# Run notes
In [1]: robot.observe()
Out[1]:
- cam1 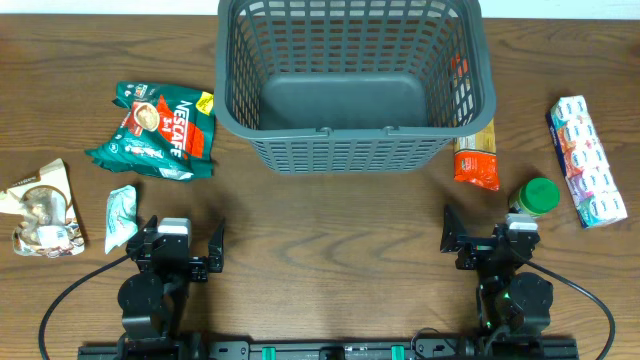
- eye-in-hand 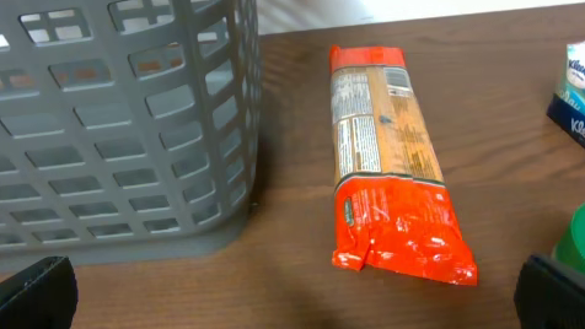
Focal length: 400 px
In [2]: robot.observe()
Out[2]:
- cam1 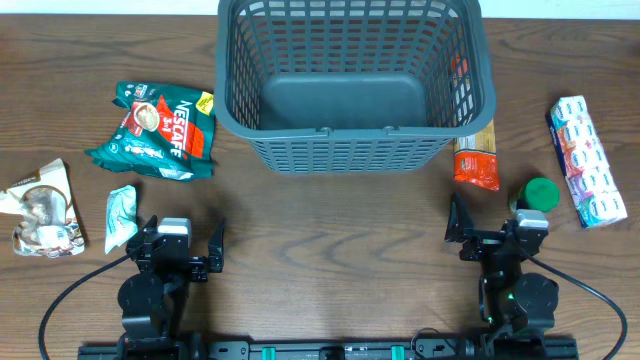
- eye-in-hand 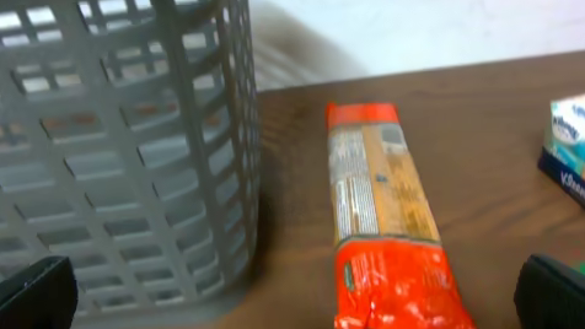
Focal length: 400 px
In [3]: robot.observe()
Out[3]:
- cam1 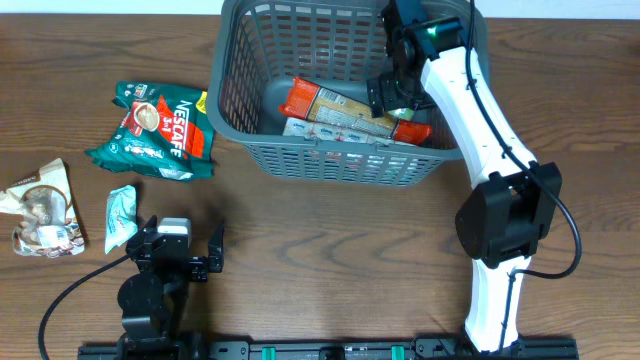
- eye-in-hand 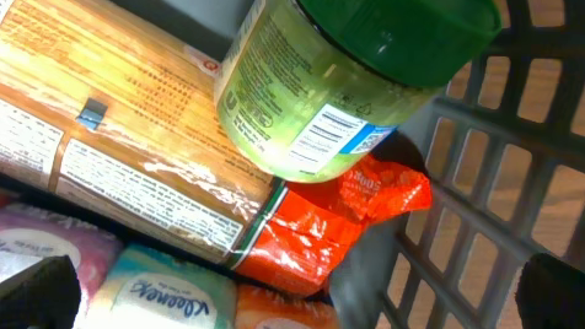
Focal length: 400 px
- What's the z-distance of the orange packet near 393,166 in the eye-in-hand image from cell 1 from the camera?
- ~30.3 centimetres.
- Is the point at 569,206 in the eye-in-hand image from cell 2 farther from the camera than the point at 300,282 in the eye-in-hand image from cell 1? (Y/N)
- Y.
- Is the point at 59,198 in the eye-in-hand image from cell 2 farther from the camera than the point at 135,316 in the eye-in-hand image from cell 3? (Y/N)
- Y.
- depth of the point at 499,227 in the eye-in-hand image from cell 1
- ~29.1 centimetres.
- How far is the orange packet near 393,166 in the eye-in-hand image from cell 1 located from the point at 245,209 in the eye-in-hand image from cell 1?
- ~11.8 centimetres.
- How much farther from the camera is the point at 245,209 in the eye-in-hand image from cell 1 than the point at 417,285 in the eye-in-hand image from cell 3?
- 11.7 centimetres.
